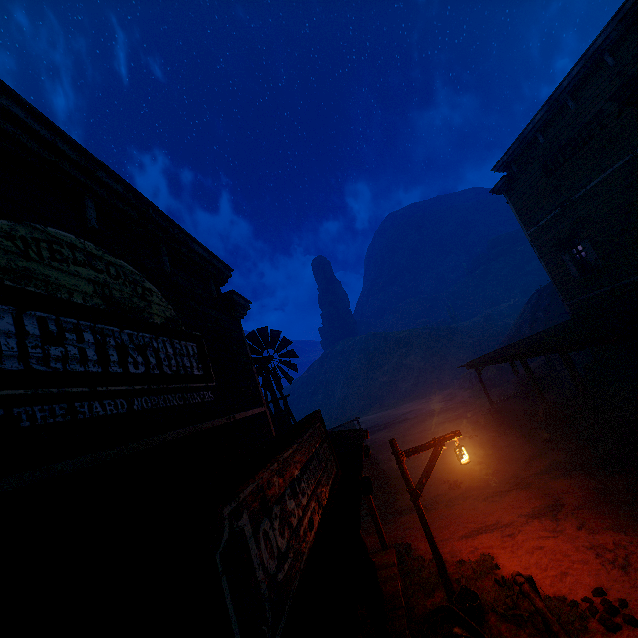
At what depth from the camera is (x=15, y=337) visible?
9.37ft

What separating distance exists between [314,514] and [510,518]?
9.10m

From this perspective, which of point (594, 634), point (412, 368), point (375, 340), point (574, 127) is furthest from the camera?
point (375, 340)

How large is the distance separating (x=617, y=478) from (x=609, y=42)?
13.8 metres

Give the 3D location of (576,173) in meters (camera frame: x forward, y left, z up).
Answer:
(13.23, -10.68, 6.01)

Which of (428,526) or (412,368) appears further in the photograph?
(412,368)

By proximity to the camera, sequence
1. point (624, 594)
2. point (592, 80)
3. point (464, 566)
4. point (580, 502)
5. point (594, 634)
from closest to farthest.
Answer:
point (594, 634) < point (624, 594) < point (464, 566) < point (580, 502) < point (592, 80)

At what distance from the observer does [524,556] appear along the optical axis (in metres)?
7.21

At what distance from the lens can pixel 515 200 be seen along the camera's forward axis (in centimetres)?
1664

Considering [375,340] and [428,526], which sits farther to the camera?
[375,340]

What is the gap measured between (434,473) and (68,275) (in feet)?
49.8

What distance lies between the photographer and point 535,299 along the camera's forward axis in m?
36.0

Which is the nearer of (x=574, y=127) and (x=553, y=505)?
(x=553, y=505)

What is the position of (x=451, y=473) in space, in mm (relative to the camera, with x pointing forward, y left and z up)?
(13539, -5606, -6537)

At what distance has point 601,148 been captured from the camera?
39.4ft

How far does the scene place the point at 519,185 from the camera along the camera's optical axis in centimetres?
1611

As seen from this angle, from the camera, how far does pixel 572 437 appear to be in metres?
12.7

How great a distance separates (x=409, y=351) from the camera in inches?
2014

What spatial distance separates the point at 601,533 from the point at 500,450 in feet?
24.1

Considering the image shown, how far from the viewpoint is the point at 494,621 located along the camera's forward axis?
19.3ft

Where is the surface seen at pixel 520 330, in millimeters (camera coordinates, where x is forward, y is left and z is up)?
(34719, -21970, -1248)

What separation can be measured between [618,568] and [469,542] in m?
3.16

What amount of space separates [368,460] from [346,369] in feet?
155
